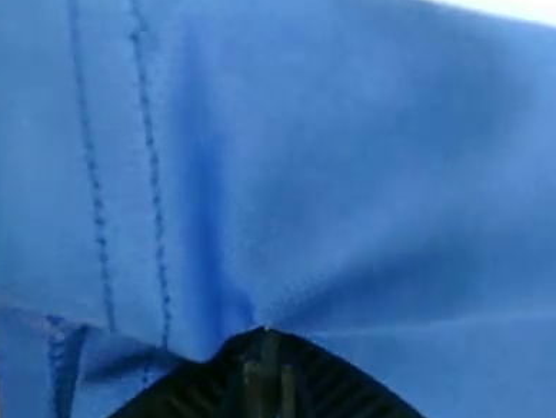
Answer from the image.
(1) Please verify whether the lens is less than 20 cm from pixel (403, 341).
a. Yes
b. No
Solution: a
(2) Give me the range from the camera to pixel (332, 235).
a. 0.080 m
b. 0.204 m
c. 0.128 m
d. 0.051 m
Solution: c
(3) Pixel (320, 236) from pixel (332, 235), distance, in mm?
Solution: 2 mm.
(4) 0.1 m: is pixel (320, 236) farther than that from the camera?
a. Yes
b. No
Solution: a
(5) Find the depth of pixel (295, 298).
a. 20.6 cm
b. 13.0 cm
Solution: b
